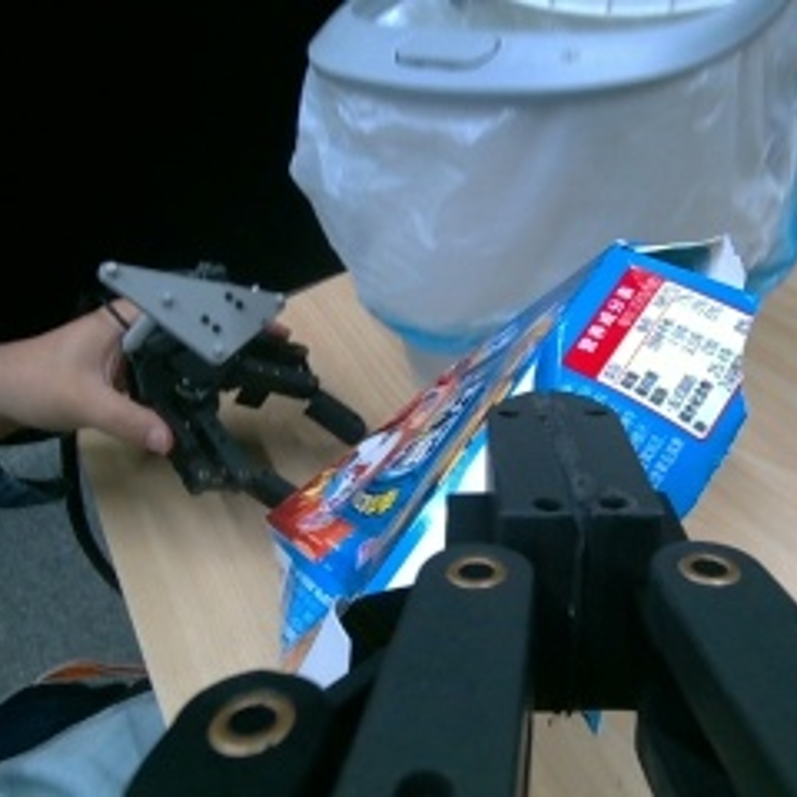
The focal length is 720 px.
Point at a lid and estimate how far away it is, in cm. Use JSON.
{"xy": [466, 48], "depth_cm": 25.6}
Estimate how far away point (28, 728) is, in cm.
42.1
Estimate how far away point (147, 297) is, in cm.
35.9
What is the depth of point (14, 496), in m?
0.45
